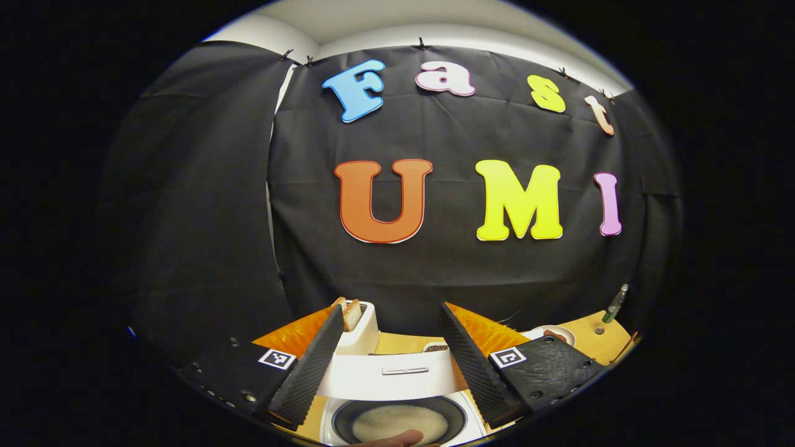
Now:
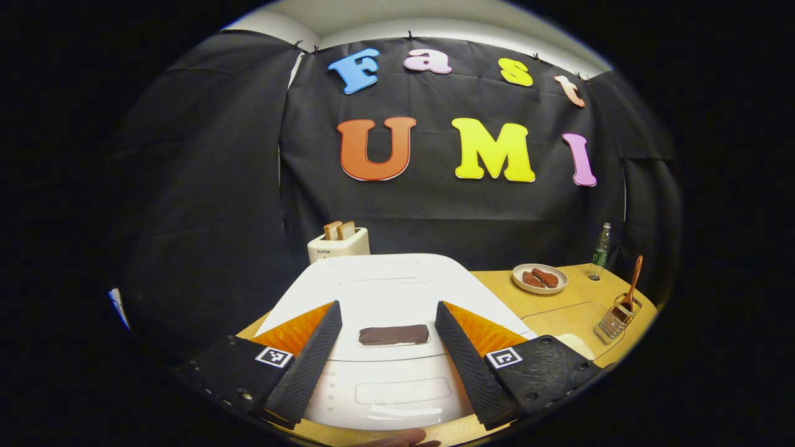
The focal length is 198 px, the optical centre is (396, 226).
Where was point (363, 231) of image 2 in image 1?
[369, 309]
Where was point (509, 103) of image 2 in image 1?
[541, 136]
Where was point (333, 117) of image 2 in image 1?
[329, 154]
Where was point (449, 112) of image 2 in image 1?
[472, 151]
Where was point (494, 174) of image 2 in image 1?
[520, 233]
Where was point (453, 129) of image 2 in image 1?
[477, 176]
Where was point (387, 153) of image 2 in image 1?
[397, 209]
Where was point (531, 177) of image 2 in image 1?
[559, 233]
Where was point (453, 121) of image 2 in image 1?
[477, 165]
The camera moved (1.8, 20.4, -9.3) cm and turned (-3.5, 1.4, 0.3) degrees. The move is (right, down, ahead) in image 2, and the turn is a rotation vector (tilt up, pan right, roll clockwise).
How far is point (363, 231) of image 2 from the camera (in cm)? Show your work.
Same point in image 1: (369, 309)
Lens distortion: too large to triangulate
Depth by eye ≈ 58.1 cm
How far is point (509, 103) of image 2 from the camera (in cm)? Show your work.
Same point in image 1: (541, 136)
Lens distortion: too large to triangulate
Depth by eye ≈ 56.6 cm
